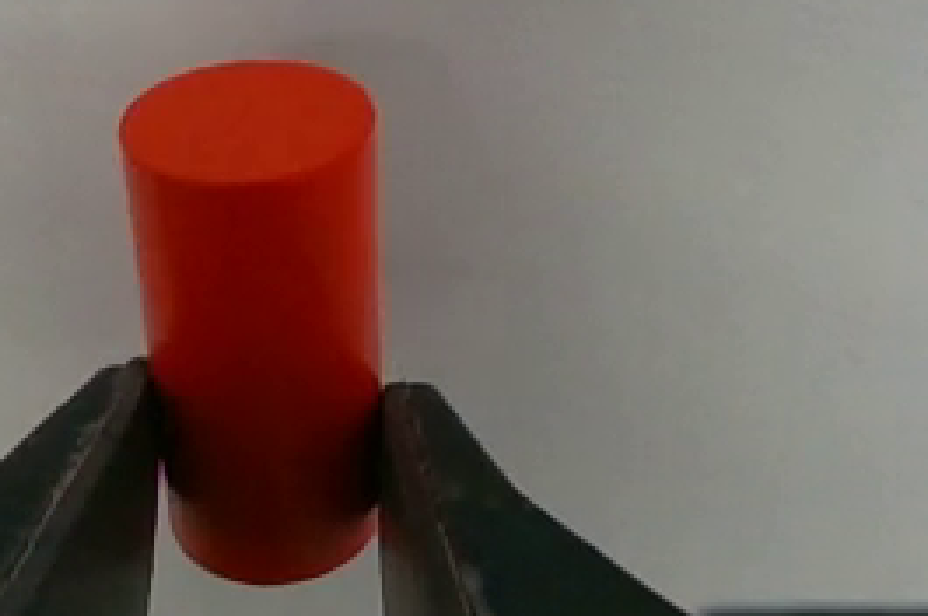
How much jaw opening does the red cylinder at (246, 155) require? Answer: 2.2 cm or so.
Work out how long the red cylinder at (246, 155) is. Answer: 5.3 cm end to end.
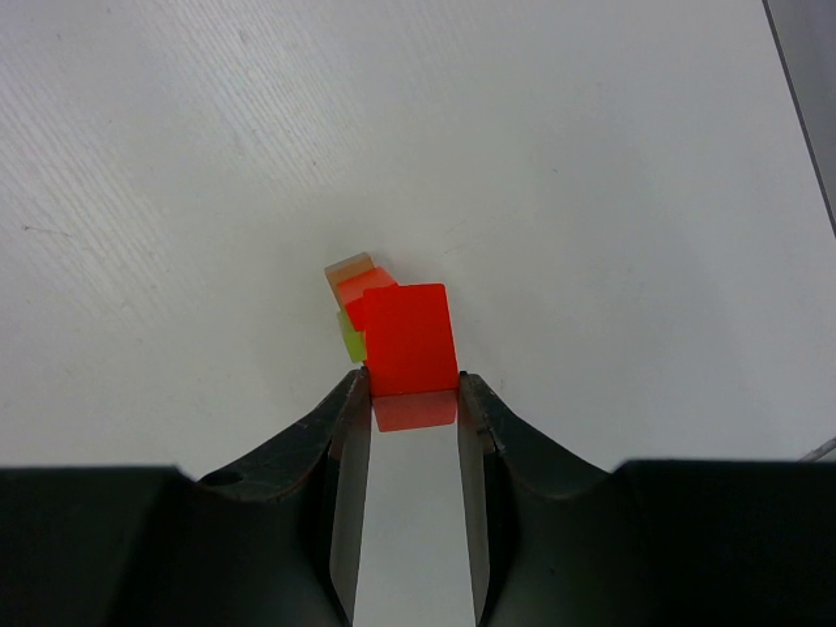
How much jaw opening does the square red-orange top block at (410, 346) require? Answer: 2.5 cm or so.
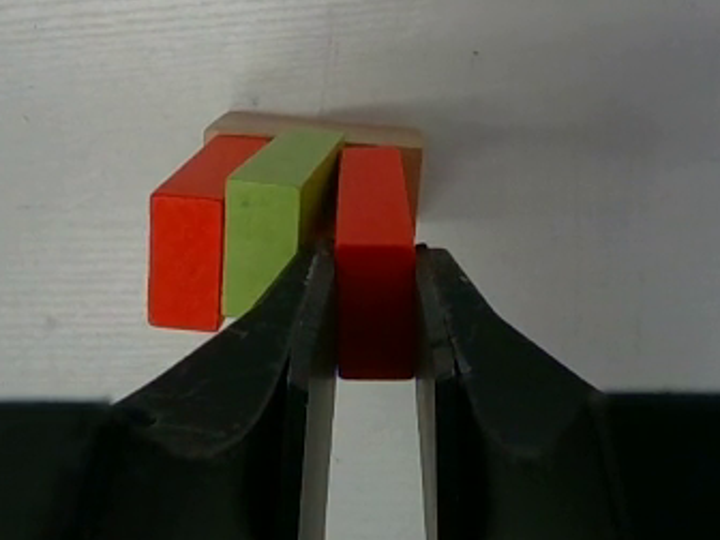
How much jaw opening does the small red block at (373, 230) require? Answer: 1.2 cm or so.
